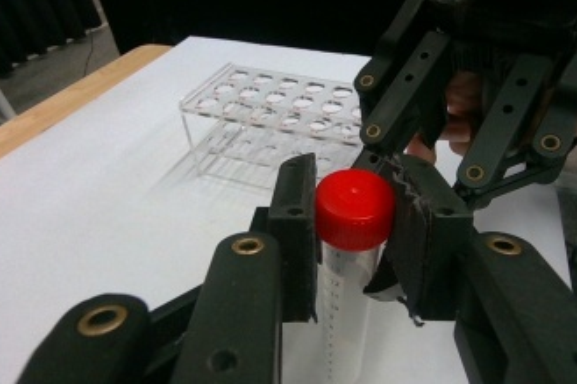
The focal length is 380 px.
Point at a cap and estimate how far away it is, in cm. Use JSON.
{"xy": [355, 195], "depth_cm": 8.8}
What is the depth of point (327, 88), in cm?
31.3
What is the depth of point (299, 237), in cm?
7.5
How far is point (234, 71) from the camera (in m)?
0.339
